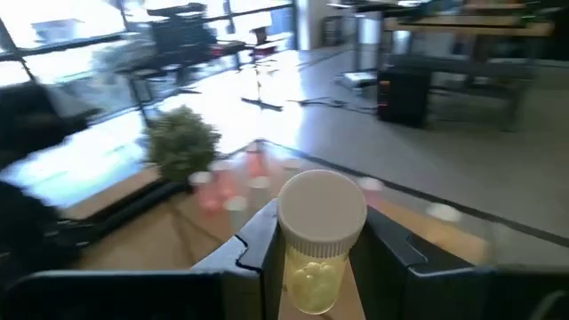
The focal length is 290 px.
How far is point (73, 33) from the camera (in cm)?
285.0
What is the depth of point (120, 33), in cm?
307.7
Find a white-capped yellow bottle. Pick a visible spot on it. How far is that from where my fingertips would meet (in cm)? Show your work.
Where the fingertips would meet: pixel (318, 208), depth ≈ 10.9 cm
White-capped yellow bottle: pixel (323, 210), depth ≈ 8.2 cm
Ahead = object depth - fingertip depth = 8.2 - 10.9 = -2.7 cm
Right of the fingertips ≈ -0.1 cm
Down from the fingertips ≈ -0.4 cm
Total distance = √(ahead² + right² + down²) = √((-2.7)² + (-0.1)² + (-0.4)²) = 2.7 cm
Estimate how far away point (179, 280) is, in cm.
3.4
